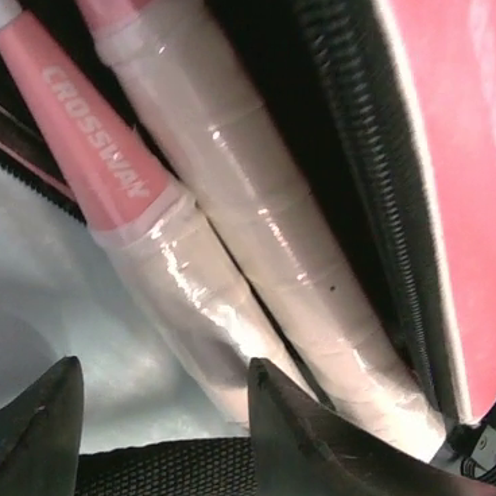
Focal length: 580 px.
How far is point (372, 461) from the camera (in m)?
0.083
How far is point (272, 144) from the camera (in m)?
0.125
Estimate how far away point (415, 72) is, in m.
0.083
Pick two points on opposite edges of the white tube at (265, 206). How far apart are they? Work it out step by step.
Real size ~ 2.3 cm
Endpoints: (220, 236), (305, 181)
Size in pixels = sqrt((305 - 220)**2 + (236 - 181)**2) = 101 px
